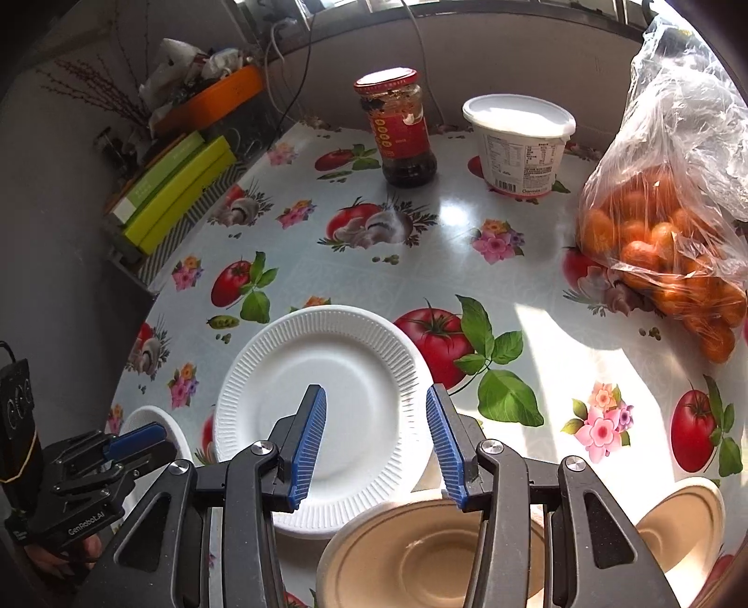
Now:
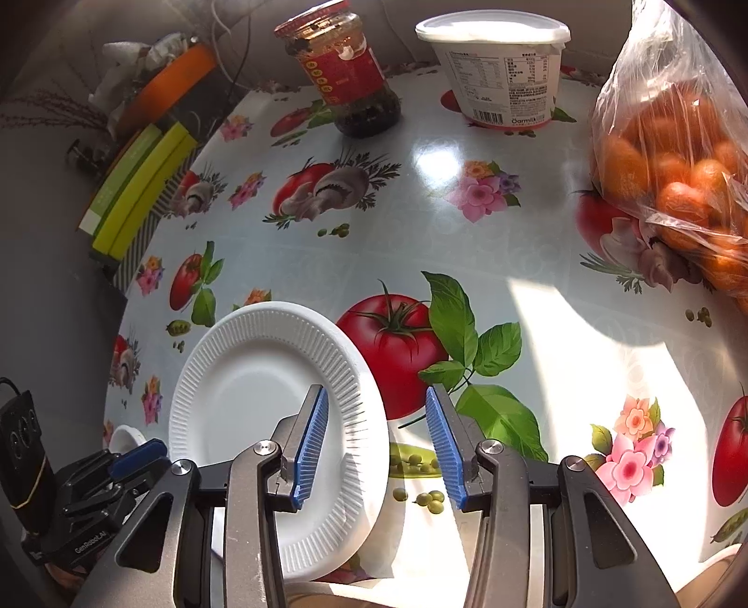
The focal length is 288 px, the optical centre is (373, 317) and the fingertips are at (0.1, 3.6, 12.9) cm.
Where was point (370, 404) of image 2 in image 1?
[421, 379]
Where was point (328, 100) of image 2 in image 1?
[384, 153]
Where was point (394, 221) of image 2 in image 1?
[434, 257]
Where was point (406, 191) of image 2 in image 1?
[443, 236]
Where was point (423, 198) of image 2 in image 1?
[456, 243]
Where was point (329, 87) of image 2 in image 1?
[389, 143]
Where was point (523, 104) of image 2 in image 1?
[533, 179]
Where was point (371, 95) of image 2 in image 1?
[419, 155]
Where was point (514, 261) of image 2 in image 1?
[518, 292]
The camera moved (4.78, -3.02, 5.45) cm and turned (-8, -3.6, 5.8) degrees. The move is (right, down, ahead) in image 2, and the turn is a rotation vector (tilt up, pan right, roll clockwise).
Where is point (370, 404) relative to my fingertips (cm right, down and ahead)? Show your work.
In image 1: (421, 379)
Lens distortion: small
Corrected for the turn = (421, 379) rotated by (8, 3.6, -5.8) degrees = (443, 332)
Disparity in x = 443 - 370 = 73 px
Pixels from centre = 443 - 373 = 70 px
Depth = (focal length · move right - pixels from centre · move ahead) / disparity = (288 · 4.78 - 70 · 5.45) / 73 = (1376.64 - 381.5) / 73 = 995.14 / 73 = 13.6 cm
Right of the camera ≈ -0.2 cm
Down from the camera ≈ 4.3 cm
From the fingertips = (right, down, depth) - fingertips = (-0.2, 4.3, 13.6) - (0.1, 3.6, 12.9) = (-0.3, 0.7, 0.7) cm
Between the fingers? maybe
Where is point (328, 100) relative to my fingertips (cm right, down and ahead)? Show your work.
In image 1: (384, 153)
Lens distortion: too large to triangulate
Depth ≈ 19.5 cm
Right of the camera ≈ -3.9 cm
Down from the camera ≈ -18.9 cm
From the fingertips = (right, down, depth) - fingertips = (-3.9, -18.9, 19.5) - (0.1, 3.6, 12.9) = (-4.0, -22.5, 6.6) cm
Between the fingers? no
